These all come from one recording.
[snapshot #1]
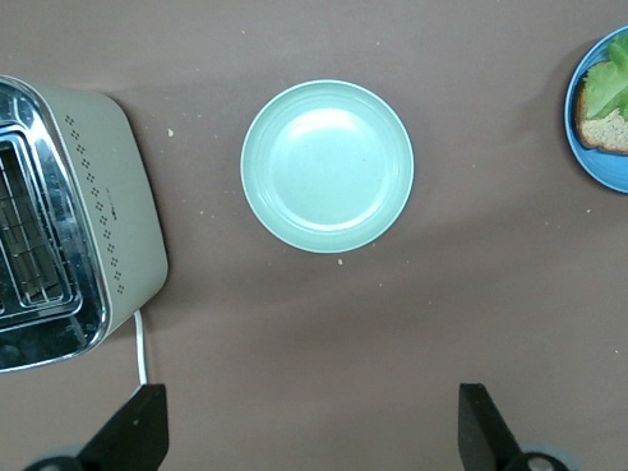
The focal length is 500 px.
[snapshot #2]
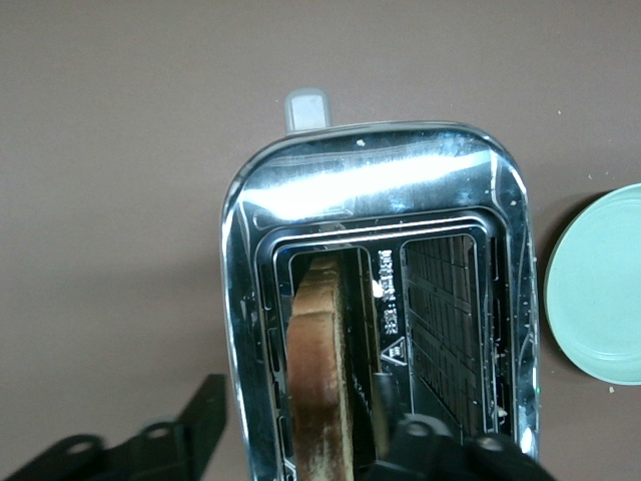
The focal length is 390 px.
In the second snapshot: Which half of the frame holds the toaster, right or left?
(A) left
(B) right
B

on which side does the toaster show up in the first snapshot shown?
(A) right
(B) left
B

